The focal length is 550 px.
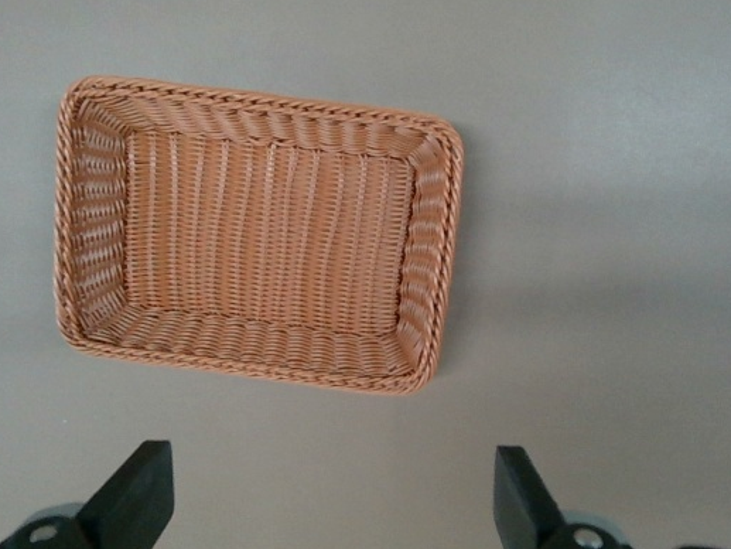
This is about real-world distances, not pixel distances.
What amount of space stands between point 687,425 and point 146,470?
580mm

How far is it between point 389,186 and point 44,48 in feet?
1.14

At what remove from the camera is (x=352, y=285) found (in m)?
0.54

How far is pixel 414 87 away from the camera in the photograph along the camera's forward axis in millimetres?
505

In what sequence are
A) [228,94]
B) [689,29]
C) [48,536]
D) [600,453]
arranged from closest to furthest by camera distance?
[48,536]
[228,94]
[689,29]
[600,453]

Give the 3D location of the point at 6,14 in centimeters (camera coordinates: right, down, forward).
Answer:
(-33.4, -24.2, 50.5)

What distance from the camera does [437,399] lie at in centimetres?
56.0

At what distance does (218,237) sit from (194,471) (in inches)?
9.98

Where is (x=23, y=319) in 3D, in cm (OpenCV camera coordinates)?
(-35.0, 4.5, 55.8)

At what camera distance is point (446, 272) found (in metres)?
0.47

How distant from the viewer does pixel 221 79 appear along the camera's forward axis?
509 millimetres

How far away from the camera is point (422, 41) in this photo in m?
0.50

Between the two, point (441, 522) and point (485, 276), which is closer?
point (485, 276)

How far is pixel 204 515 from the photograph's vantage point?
0.59 metres

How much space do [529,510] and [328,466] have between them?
1.608 ft

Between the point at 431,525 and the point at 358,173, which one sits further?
the point at 431,525

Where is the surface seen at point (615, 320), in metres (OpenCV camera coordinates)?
(0.248, 0.045, 0.539)

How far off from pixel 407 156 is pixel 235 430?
1.084ft

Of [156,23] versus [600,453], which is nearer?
[156,23]

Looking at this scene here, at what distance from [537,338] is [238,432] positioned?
322 mm

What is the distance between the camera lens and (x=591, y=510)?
0.58m

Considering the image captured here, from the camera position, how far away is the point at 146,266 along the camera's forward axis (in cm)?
54.2

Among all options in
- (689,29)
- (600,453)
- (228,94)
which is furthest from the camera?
(600,453)
